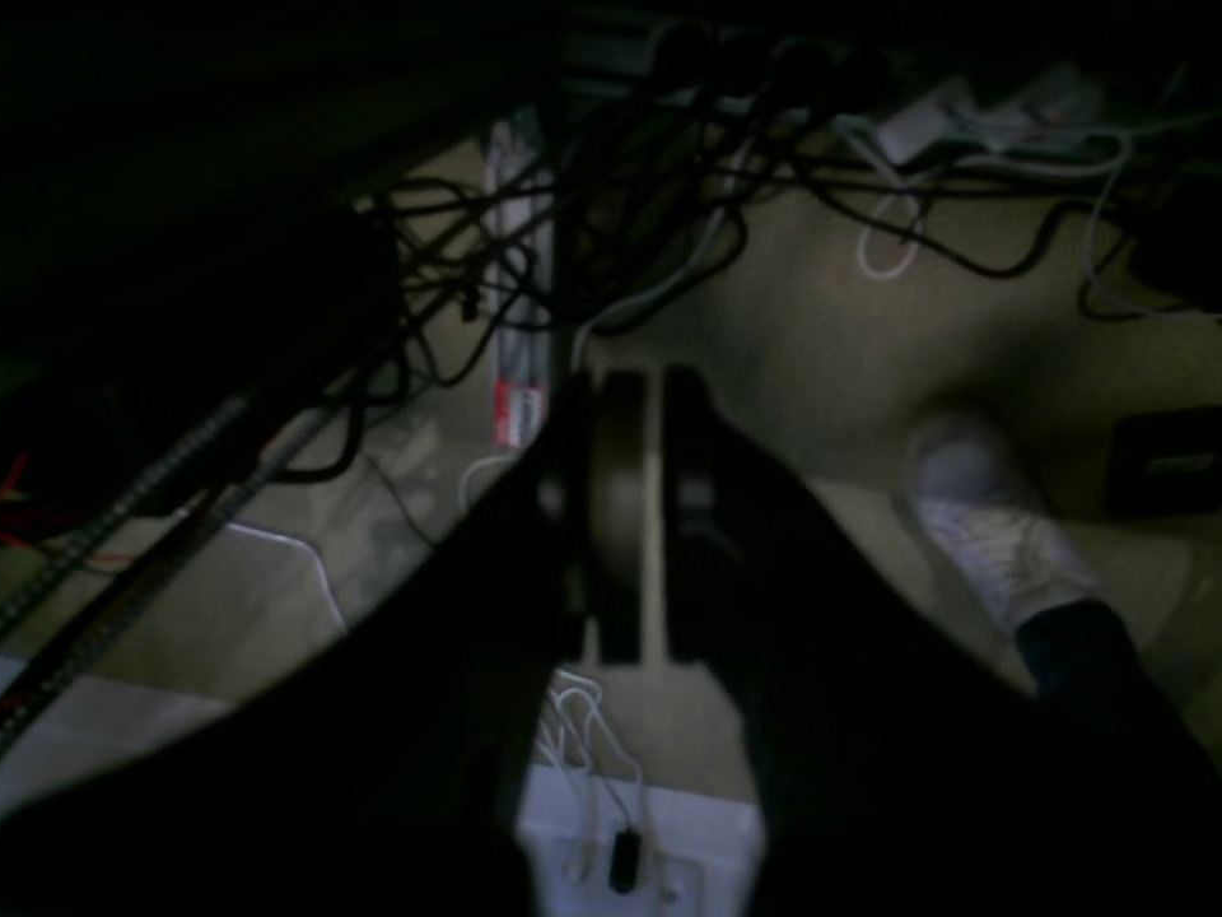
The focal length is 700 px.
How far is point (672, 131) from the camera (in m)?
0.583
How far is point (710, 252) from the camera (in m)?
0.652
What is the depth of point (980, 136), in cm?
43.2
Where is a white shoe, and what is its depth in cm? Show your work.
Pixel: (974, 498)
Edge pixels: (922, 421), (1046, 609)
Apparent size = √((1046 − 922)² + (609 − 421)²) = 225 px
True size ≈ 20.6 cm
Depth = focal length × true size ÷ apparent size = 700 × 20.6 ÷ 225 = 64.1 cm
